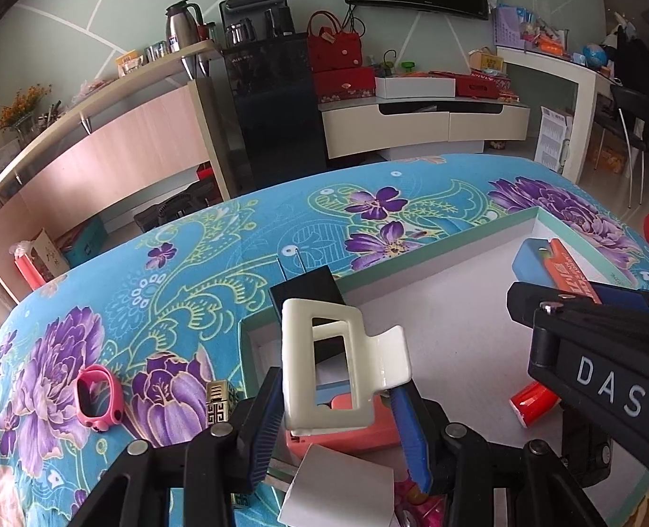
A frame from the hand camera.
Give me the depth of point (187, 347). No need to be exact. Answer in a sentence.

I'd estimate 21 centimeters.

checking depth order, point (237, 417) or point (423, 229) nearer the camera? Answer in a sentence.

Point (237, 417) is in front.

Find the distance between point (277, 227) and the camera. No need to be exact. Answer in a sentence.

It's 30 centimeters away.

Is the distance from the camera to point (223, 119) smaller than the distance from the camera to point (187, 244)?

no

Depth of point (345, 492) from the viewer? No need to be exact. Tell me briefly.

Depth: 9 centimeters.

